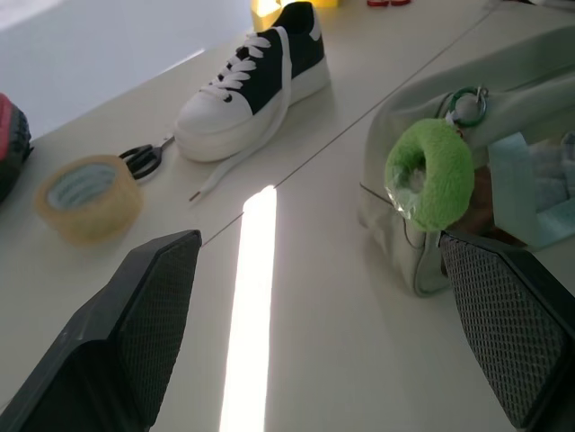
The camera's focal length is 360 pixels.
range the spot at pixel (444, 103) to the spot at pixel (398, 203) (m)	0.072
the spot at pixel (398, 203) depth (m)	0.208
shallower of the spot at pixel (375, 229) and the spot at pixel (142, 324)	spot at pixel (142, 324)
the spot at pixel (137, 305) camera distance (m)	0.064
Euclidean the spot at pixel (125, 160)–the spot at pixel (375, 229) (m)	0.353
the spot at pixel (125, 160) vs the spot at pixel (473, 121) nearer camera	spot at pixel (473, 121)
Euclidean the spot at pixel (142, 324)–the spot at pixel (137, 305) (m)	0.004
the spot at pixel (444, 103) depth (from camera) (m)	0.220
